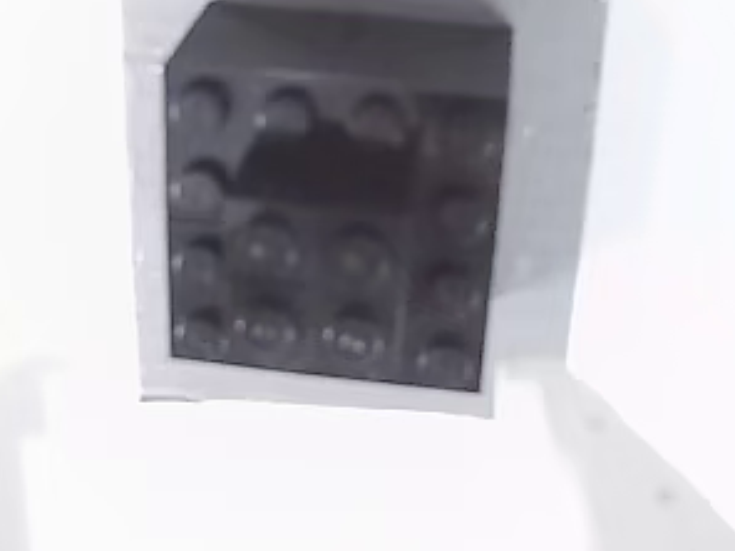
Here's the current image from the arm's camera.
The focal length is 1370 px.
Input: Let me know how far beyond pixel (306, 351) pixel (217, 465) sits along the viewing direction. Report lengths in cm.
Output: 4.2 cm
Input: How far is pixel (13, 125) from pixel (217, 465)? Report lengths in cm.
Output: 4.9 cm
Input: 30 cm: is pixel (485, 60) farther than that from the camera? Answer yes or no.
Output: No
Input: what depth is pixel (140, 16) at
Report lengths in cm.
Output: 14.0 cm
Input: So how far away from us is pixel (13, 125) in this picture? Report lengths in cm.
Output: 14.8 cm
